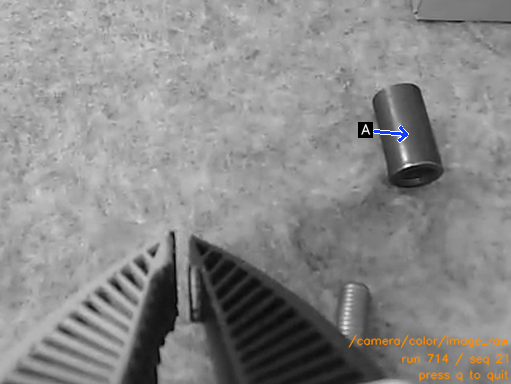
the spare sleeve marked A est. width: 0.6 inches
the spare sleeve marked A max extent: 1.4 inches
